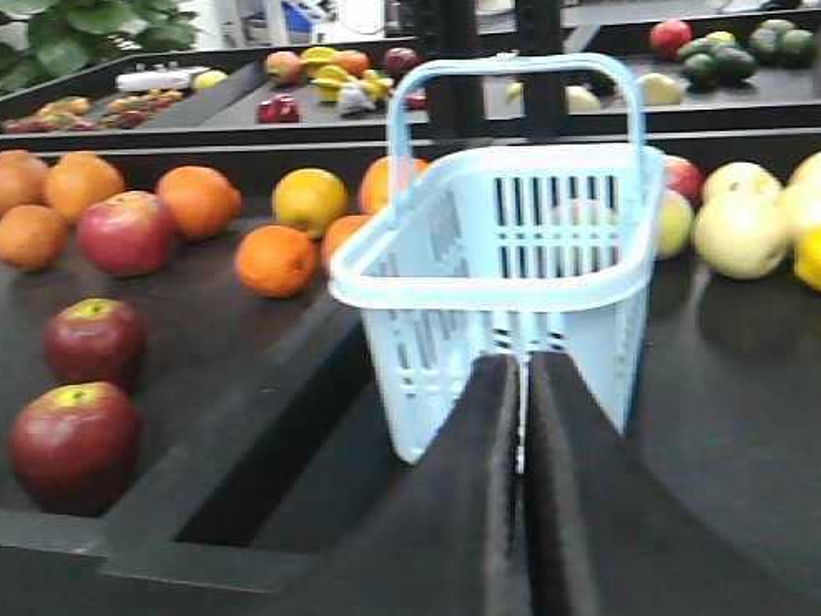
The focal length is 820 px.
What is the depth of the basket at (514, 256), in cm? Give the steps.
True span ≈ 20.2 cm
Edges: (331, 266), (655, 249)
Span in pixels = √((655 − 331)² + (266 − 249)²) = 324 px
Depth = focal length × true span / span in pixels = 820 × 20.2 / 324 = 51.1 cm
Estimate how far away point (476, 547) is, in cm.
7.0
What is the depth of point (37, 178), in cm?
118.9
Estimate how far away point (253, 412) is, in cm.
53.3
